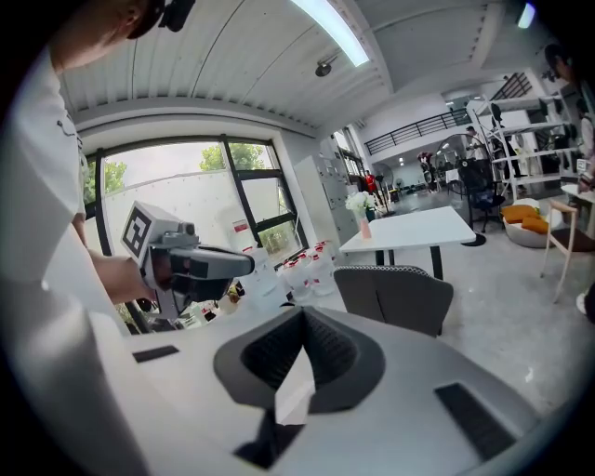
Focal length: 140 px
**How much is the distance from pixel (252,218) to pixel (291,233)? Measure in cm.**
87.2 centimeters

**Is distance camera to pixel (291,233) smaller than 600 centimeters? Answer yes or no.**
Yes

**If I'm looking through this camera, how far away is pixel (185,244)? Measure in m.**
0.170 meters

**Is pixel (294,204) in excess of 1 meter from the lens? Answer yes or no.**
Yes

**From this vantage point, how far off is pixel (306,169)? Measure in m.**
2.079 meters

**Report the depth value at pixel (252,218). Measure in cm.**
188.1 centimeters

